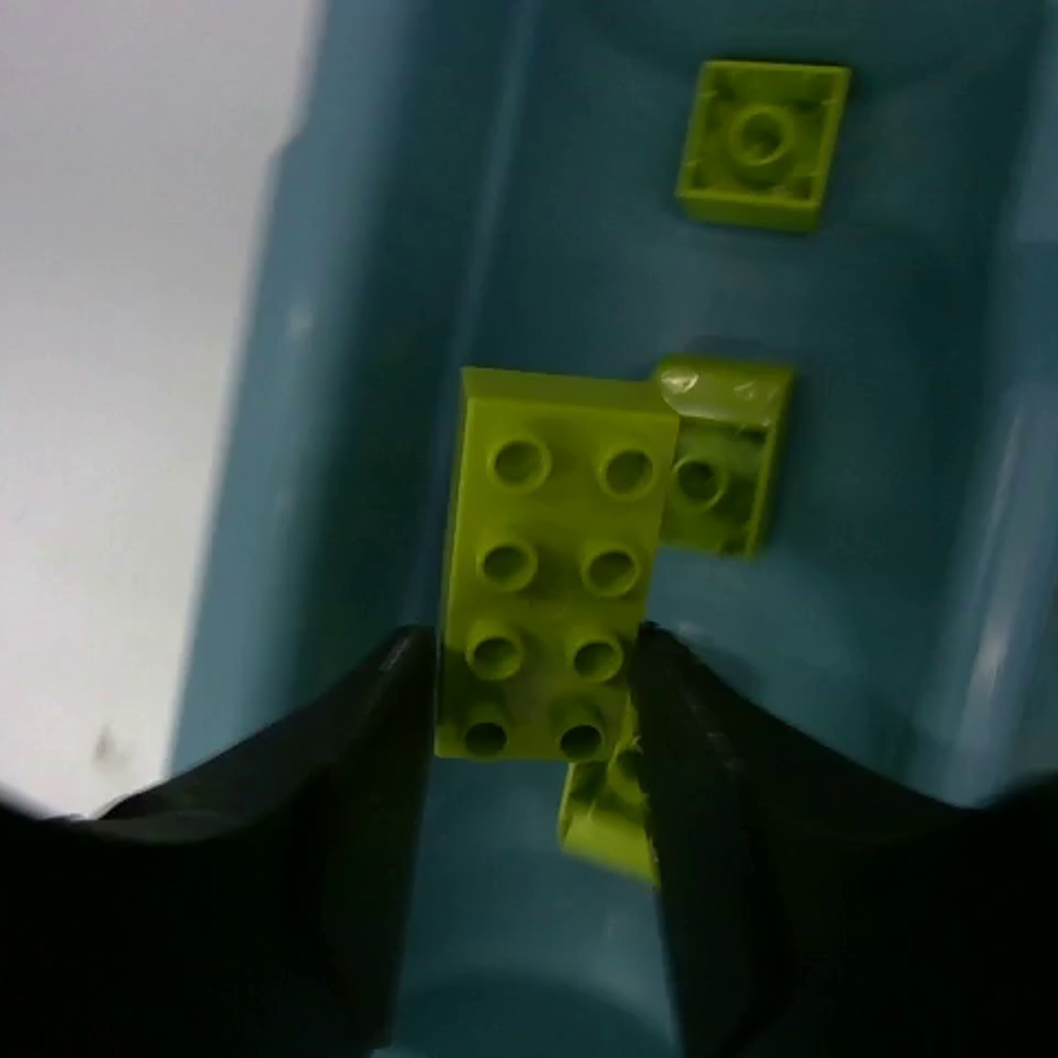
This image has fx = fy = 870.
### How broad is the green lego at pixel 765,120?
0.032 metres wide.

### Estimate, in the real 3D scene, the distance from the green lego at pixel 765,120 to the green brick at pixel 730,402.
That's roughly 0.063 metres.

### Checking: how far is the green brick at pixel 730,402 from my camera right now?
Roughly 0.198 metres from the viewpoint.

